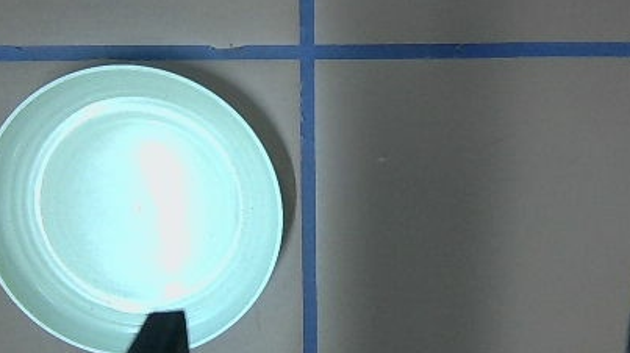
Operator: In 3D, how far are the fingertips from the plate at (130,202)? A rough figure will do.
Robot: ~38cm
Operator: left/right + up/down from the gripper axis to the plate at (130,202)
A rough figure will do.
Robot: left 17cm, then down 6cm
